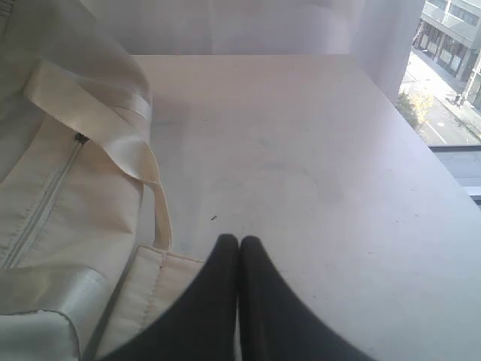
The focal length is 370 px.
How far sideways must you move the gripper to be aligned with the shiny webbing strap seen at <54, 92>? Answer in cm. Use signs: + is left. 16.3
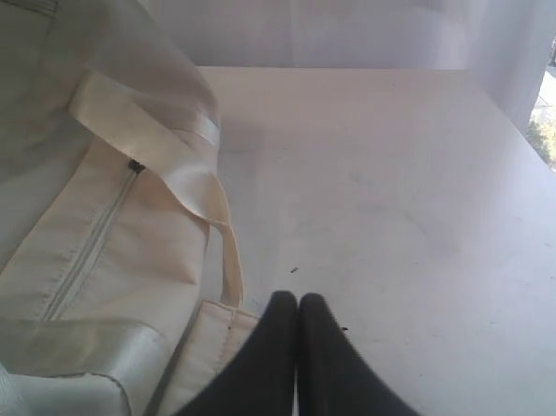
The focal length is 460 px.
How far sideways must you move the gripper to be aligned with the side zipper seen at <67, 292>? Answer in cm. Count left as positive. 11.9
